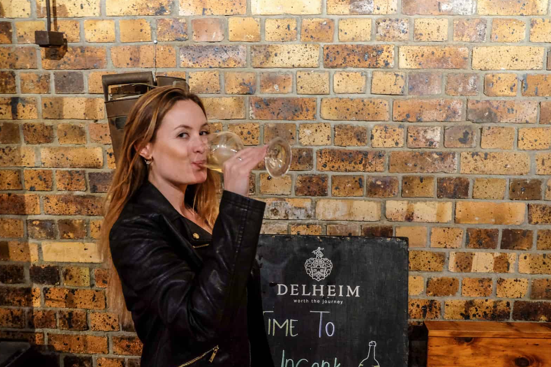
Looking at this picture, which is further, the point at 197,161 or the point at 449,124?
the point at 449,124

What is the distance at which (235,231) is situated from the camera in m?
0.87

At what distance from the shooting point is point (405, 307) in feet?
4.84

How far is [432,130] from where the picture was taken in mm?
1544

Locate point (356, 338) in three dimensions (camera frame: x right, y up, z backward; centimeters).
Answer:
(30, -57, -148)

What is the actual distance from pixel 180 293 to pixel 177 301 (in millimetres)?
17

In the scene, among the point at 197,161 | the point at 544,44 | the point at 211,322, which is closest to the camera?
the point at 211,322

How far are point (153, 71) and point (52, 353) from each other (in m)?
1.27

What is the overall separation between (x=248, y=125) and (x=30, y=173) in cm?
92

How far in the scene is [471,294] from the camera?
1.61 meters

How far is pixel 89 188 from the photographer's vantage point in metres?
1.68

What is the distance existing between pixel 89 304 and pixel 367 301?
116 cm

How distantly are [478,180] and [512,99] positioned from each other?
325 mm

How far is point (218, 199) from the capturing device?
166 centimetres

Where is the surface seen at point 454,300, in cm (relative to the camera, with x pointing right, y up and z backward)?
(72, -47, -161)

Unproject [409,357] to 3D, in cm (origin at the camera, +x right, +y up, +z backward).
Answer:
(56, -72, -166)

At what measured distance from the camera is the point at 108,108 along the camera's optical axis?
1478mm

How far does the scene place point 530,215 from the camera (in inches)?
61.2

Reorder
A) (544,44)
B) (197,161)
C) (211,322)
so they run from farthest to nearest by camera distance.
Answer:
(544,44)
(197,161)
(211,322)

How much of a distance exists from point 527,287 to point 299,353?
0.94 meters

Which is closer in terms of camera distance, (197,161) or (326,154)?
(197,161)

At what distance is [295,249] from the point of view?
1.53m

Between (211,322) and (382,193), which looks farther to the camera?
(382,193)
